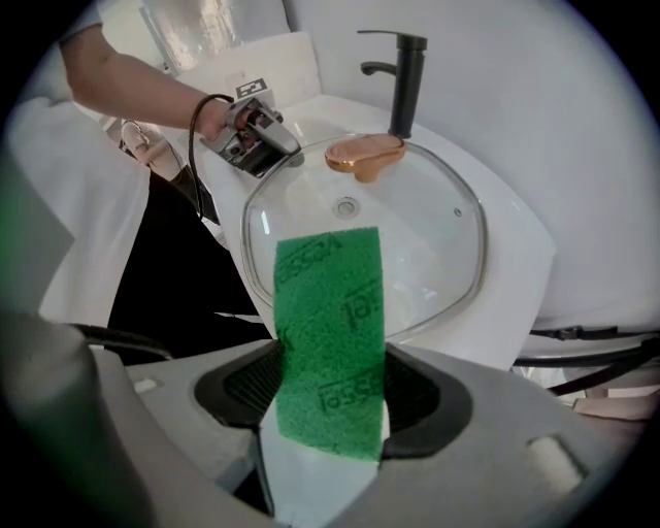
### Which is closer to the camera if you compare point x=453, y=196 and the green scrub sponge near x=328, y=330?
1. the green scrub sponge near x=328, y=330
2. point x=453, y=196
1.

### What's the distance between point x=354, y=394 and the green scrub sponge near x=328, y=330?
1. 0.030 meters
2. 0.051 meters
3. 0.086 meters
2.

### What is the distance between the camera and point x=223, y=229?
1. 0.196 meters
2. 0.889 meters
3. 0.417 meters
1.

